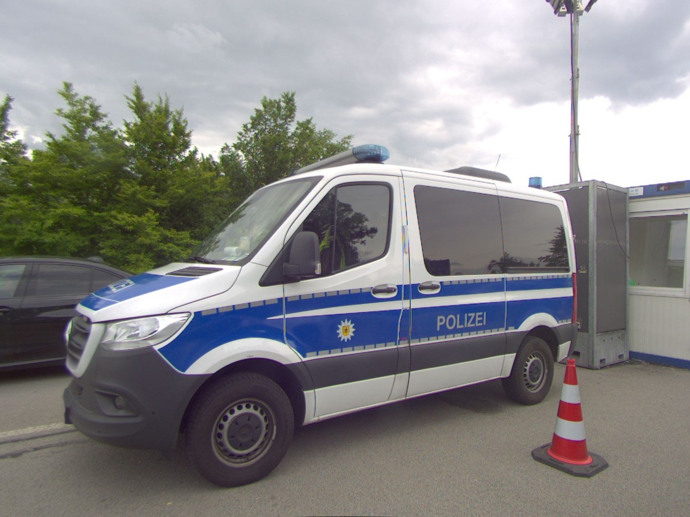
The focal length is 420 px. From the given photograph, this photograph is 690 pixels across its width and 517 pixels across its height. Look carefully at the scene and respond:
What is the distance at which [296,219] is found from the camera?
5.02m

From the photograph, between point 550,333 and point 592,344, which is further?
point 592,344

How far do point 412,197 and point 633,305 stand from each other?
5.47 m

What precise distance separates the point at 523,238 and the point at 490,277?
609mm

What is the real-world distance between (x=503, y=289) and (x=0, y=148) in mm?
16930

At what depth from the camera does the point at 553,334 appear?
4.79 meters

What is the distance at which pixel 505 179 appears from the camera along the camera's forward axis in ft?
14.6

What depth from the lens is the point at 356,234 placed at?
375 centimetres

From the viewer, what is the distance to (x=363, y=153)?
3554 millimetres

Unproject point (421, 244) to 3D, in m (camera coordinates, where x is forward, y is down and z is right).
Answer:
(3.70, -0.12, 0.66)

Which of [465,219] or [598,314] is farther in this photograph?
[598,314]

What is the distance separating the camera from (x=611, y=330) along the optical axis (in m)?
6.73

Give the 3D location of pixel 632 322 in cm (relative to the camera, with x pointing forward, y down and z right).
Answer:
(698, 102, 475)

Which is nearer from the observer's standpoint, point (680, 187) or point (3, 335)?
point (3, 335)

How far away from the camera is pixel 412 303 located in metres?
3.60

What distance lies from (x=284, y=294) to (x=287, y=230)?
7.02 feet

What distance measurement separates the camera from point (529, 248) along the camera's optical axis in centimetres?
475

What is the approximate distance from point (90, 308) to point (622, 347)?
747 cm

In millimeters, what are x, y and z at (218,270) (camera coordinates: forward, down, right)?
(2801, 77, -832)

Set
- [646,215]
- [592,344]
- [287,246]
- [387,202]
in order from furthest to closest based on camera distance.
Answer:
[646,215], [592,344], [287,246], [387,202]

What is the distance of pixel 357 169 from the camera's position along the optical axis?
3428 mm

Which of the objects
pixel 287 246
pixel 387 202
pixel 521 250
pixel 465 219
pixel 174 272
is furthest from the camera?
pixel 465 219

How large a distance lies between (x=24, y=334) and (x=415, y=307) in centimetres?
458
